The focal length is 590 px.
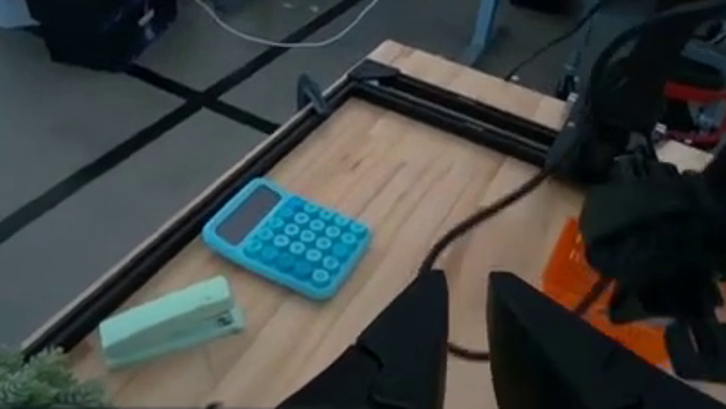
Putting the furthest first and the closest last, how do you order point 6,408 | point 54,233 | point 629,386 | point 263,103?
point 263,103 > point 54,233 > point 6,408 > point 629,386

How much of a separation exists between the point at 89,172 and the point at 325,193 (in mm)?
1527

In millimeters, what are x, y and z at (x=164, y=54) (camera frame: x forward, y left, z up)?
(2537, 825, 629)

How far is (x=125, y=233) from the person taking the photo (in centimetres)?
180.0

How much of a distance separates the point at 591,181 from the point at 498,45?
222.7 cm

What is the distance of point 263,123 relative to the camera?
2245mm

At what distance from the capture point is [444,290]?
0.098m

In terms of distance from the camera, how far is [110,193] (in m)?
1.917

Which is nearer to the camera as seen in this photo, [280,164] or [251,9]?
[280,164]

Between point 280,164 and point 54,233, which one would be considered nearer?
point 280,164

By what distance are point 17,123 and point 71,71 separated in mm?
354

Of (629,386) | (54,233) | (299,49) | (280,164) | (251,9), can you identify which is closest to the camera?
(629,386)

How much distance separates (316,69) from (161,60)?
634mm

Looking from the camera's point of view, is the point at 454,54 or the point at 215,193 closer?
the point at 215,193

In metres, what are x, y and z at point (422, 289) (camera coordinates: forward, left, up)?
(0.097, -0.010, -0.014)

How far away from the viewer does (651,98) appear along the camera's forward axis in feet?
2.096

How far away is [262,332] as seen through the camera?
1.868 feet

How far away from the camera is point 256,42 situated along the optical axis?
2682mm

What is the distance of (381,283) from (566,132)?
348 millimetres

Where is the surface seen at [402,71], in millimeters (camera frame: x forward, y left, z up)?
(931, -65, 213)

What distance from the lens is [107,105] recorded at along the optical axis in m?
2.254

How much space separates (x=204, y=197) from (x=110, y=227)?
50.35 inches

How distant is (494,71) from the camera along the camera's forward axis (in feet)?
8.675
